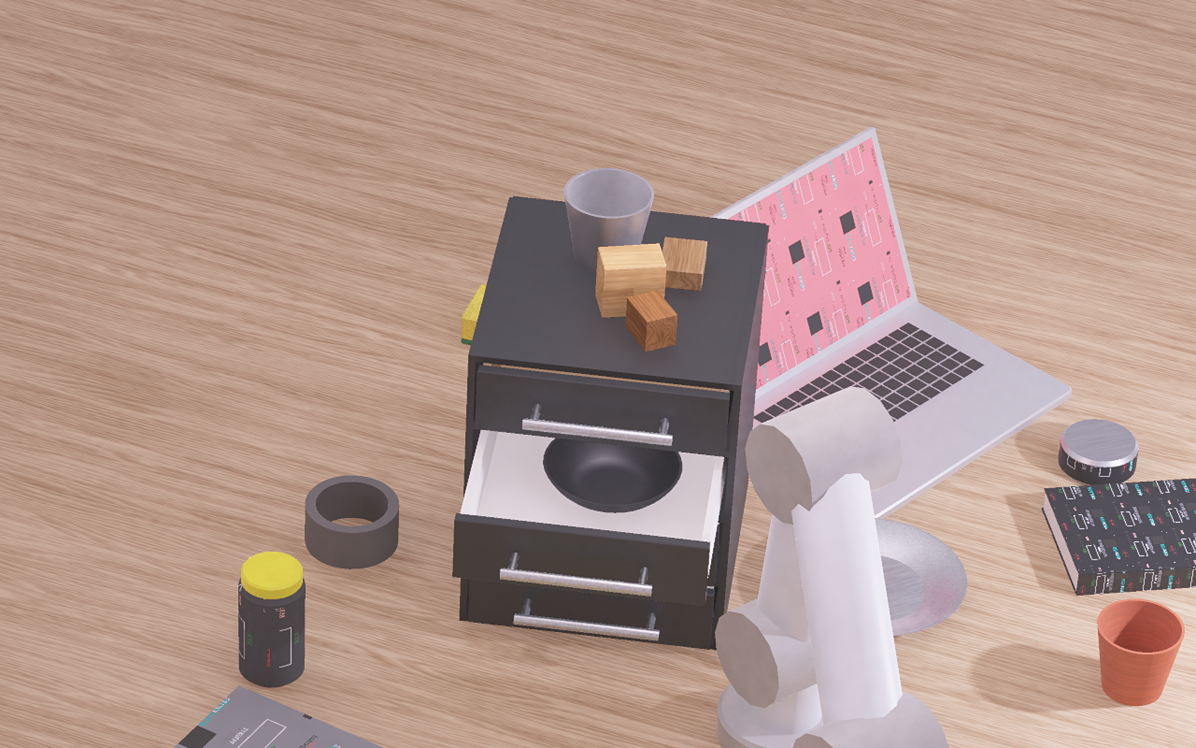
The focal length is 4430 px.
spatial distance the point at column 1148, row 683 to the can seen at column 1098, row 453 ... 0.38 m.
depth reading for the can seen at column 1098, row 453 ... 4.78 m.
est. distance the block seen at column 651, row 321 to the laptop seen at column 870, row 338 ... 0.67 m.
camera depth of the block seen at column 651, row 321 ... 4.36 m.
